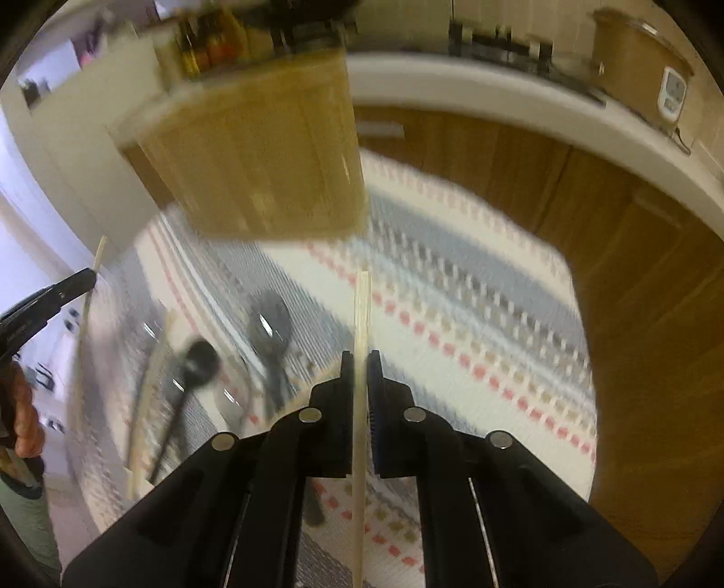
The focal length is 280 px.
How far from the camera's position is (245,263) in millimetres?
248

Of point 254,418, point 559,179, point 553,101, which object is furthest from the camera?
point 559,179

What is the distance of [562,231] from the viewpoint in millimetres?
368

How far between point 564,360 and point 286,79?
0.855 ft

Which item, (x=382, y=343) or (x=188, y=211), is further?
(x=188, y=211)

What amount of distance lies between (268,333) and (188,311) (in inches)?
3.74

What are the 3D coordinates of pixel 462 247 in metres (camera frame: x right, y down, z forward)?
(0.086, -0.040, 0.222)

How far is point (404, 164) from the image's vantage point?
379 millimetres

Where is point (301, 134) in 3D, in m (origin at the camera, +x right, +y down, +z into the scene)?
(-0.038, -0.103, 0.156)

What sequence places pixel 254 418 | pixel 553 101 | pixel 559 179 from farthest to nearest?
pixel 559 179 > pixel 553 101 > pixel 254 418

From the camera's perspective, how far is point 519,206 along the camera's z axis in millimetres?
368

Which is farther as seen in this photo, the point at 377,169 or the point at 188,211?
the point at 377,169

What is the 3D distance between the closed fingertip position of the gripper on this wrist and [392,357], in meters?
0.059

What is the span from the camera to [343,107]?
16.2cm

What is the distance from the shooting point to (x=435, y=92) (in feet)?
0.837

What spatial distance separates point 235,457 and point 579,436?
20.6cm

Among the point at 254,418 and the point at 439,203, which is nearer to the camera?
the point at 254,418

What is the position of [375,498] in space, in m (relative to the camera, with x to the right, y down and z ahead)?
(0.009, 0.125, 0.137)

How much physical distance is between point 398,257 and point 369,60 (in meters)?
0.283

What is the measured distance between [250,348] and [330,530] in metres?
0.145

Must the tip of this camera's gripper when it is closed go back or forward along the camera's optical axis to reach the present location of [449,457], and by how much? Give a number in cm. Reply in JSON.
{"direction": "back", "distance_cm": 6.9}

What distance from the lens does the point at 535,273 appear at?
200 millimetres

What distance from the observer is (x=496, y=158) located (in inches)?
12.55

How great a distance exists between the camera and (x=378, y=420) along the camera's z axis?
0.081m

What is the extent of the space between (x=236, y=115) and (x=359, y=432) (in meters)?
0.200

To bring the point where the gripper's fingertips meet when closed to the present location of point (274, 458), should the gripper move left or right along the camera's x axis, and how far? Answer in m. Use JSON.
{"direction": "left", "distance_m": 0.023}

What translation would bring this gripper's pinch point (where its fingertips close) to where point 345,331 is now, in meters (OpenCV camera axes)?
(-0.012, -0.010, 0.070)
